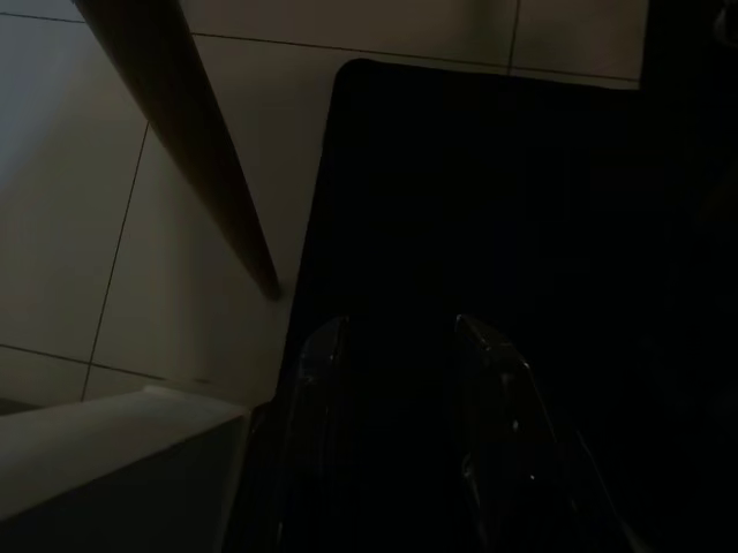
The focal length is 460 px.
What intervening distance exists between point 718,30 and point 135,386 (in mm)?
1041

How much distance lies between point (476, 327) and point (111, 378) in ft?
2.52

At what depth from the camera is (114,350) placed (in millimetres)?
716

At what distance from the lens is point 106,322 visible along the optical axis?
72.7cm

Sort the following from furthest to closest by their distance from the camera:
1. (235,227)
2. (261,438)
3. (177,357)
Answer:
(177,357) > (235,227) > (261,438)

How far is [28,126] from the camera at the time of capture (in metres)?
0.81

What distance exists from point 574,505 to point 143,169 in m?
0.85

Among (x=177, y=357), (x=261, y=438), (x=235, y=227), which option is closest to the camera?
(x=261, y=438)

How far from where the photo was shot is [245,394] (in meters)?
0.68

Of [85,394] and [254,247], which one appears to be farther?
[85,394]

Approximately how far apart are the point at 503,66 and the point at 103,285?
29.05 inches

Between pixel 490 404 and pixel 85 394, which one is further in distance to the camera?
pixel 85 394

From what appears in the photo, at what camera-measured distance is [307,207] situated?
2.420ft

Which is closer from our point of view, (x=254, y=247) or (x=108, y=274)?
(x=254, y=247)

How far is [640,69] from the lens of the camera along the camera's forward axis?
2.403ft

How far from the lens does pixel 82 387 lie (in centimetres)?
71.6

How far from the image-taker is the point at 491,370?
8.4 centimetres

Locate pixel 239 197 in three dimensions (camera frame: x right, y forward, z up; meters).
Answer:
(-0.117, 0.407, 0.069)

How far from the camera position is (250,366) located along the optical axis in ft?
2.27

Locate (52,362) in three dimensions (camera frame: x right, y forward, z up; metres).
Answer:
(-0.507, 0.727, -0.136)

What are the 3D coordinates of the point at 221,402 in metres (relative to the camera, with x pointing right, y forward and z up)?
(-0.209, 0.642, -0.175)

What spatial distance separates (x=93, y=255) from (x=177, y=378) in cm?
25.2

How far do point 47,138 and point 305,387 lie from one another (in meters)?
0.95
